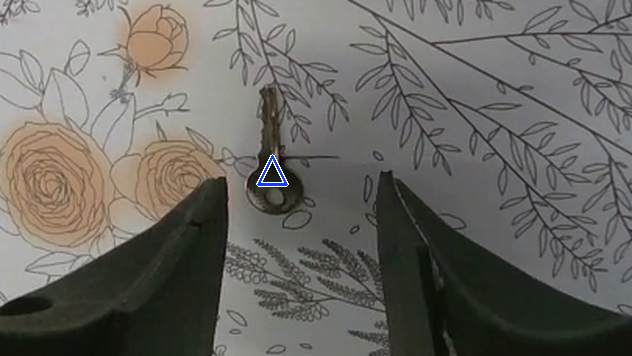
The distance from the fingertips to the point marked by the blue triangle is 1.4 centimeters.
